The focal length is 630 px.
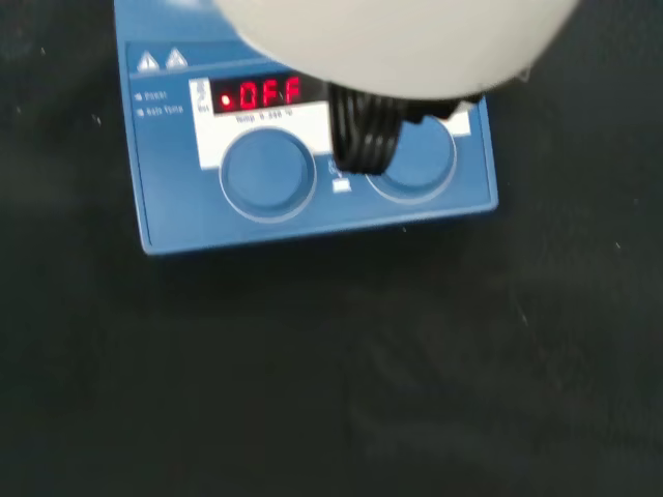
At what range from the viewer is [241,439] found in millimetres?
267

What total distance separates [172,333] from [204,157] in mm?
80

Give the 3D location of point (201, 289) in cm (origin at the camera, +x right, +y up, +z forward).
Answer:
(-6.1, -1.8, 29.2)

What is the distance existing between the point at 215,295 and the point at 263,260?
0.089ft

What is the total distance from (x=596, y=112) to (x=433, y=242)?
11.2 centimetres

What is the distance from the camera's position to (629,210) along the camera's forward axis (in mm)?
305

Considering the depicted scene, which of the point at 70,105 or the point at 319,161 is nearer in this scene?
the point at 319,161

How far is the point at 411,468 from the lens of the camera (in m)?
0.262

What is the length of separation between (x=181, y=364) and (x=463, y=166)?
0.154 m

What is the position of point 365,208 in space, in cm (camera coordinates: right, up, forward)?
(1.4, 1.8, 28.0)

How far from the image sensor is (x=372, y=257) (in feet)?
0.974

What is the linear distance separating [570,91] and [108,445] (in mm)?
279

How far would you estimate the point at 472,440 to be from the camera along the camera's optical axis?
0.266 m

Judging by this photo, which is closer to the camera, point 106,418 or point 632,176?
point 106,418

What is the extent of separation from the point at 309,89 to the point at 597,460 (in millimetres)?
201

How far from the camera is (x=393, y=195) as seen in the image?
28.2cm

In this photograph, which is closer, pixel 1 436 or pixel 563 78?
pixel 1 436

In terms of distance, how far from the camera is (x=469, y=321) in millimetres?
285

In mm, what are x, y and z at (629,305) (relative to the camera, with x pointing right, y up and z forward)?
(132, -25, 287)

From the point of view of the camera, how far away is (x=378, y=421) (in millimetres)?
269

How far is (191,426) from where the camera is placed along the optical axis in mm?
269
